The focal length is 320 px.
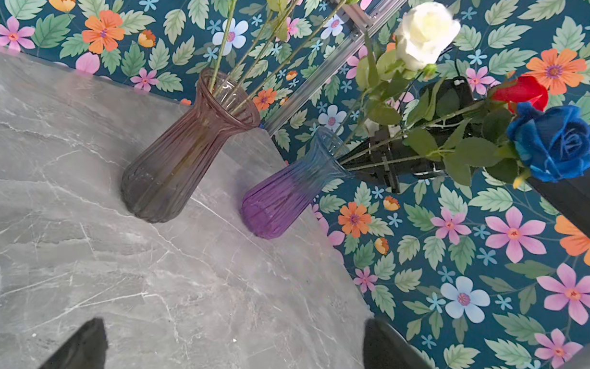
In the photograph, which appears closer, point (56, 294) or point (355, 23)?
point (56, 294)

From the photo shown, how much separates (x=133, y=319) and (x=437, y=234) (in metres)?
0.711

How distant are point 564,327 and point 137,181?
0.827 metres

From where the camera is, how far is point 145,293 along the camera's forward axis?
1.306 ft

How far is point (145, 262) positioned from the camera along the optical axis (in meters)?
0.422

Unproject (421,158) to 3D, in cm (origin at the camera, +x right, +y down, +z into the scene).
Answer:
(18.6, -4.1, 53.0)

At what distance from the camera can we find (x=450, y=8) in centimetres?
85.1

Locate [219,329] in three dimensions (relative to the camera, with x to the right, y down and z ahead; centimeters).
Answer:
(-11.0, 19.0, 45.9)

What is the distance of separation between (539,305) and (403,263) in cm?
25.2

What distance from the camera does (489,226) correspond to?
795mm

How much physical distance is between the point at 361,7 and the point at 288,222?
1.826ft

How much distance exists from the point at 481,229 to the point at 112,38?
0.858 meters

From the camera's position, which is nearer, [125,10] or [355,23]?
[125,10]

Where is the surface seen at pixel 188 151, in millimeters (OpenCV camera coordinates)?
(-143, -41, 404)

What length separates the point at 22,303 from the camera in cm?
28.5

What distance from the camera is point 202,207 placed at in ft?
1.885

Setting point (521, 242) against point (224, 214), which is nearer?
point (224, 214)

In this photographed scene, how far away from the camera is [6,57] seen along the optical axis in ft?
1.329

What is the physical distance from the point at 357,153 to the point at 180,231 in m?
0.311

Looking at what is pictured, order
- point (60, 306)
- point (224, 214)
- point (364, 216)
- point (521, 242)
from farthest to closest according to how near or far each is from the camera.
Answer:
point (364, 216), point (521, 242), point (224, 214), point (60, 306)

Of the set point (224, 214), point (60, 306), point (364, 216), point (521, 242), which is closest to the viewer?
point (60, 306)

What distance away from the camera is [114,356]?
330 millimetres

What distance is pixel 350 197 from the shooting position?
97.5cm
